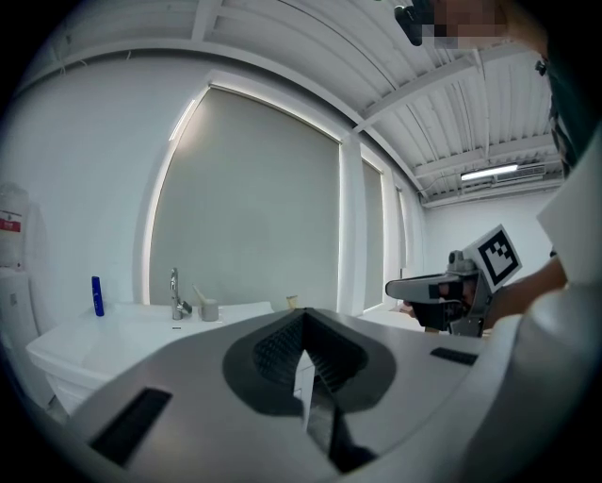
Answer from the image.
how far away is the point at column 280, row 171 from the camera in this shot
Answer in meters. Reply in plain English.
The distance from the camera to the point at column 280, row 171 is 1.066 m.
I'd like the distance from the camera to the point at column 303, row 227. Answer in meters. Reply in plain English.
Relative to the camera, the point at column 303, row 227 sits at a depth of 1.158 m.
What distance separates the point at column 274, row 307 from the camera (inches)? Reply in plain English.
The point at column 274, row 307 sits 38.0 in from the camera.
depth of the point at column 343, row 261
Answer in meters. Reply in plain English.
In camera coordinates, the point at column 343, row 261 has a depth of 1.350 m.
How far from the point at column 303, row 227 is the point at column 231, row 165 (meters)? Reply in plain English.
The segment joining the point at column 231, row 165 and the point at column 303, row 227 has a length of 0.716 m.
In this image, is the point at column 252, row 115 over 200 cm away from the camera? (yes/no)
no
